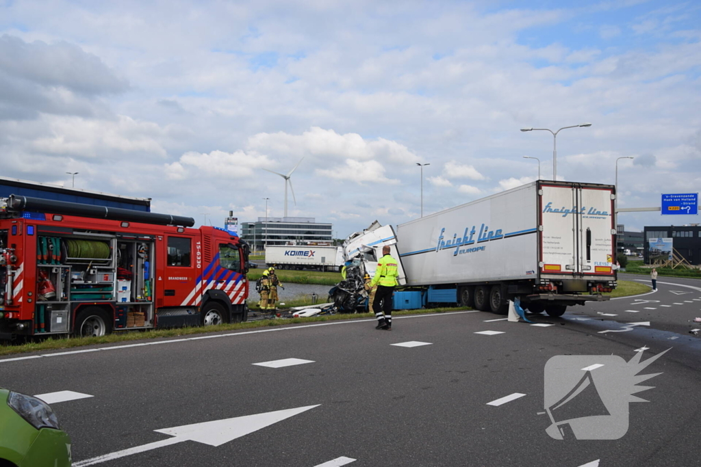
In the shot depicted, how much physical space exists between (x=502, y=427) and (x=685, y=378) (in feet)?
13.3

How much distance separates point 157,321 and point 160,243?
1733mm

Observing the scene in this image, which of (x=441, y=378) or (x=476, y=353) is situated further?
(x=476, y=353)

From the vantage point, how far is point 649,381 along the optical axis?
8078mm

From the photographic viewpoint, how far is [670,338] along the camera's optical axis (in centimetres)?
1300

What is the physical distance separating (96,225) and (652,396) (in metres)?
10.3

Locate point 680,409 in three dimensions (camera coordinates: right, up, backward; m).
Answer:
(3.44, -1.84, -6.48)

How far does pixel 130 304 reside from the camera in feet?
43.3

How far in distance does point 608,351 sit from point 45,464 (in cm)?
967

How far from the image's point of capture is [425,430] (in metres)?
5.46

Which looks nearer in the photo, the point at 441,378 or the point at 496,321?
the point at 441,378

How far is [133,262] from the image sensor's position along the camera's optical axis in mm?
13508

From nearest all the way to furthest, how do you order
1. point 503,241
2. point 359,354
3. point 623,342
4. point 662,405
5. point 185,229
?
point 662,405
point 359,354
point 623,342
point 185,229
point 503,241

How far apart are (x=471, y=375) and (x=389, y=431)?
3021mm

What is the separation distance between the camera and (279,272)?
75.0 metres

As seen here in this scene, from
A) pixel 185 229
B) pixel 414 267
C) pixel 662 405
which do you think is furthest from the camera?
pixel 414 267

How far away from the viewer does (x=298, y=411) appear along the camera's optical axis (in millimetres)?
6000

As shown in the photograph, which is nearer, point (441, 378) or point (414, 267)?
point (441, 378)

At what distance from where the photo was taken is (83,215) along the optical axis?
12.4 metres

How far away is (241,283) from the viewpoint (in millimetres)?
16281

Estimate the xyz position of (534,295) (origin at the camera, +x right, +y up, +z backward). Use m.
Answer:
(4.94, -1.67, -16.69)

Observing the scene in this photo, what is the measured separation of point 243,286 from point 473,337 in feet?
21.8

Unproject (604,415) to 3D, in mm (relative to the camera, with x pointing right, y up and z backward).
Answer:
(2520, -1804, -6152)
